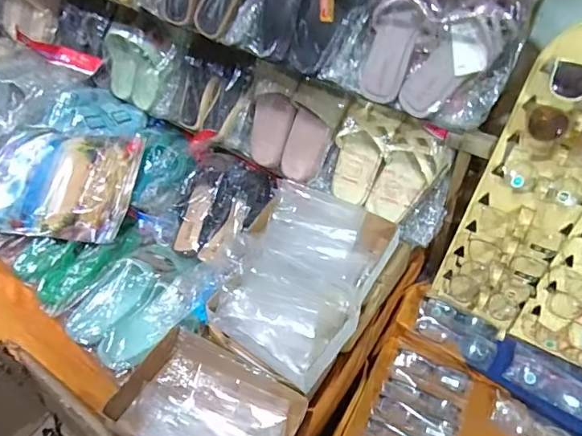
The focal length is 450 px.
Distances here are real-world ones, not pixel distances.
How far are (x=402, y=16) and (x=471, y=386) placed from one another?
0.638 m

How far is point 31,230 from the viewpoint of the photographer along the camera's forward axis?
88.8 cm

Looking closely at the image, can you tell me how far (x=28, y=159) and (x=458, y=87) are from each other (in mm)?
840

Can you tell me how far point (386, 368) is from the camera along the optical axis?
83.7cm

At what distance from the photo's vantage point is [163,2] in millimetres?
818

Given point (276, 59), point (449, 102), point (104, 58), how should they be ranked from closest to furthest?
1. point (449, 102)
2. point (276, 59)
3. point (104, 58)

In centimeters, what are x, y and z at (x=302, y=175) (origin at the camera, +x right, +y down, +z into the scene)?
(2.4, -8.5, 89.9)

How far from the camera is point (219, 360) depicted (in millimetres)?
711

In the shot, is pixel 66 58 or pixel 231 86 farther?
pixel 66 58

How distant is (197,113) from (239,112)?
11.7 cm

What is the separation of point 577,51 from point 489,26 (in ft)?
0.463

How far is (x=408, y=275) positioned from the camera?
0.881m

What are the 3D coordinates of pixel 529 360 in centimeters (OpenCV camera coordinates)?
(41.7, 24.8, 77.8)

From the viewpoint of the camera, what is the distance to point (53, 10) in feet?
3.718

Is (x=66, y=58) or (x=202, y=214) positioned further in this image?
(x=66, y=58)

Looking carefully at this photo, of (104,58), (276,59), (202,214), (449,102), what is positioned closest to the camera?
(449,102)

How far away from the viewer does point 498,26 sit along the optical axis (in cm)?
57.4

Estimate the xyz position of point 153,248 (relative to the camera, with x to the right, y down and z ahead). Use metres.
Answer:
(-0.259, 0.058, 0.863)

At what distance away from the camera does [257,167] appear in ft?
3.115

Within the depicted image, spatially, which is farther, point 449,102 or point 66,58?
point 66,58

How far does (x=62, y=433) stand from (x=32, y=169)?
51.8cm

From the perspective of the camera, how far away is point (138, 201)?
2.943 feet

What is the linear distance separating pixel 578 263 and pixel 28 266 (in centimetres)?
95.1
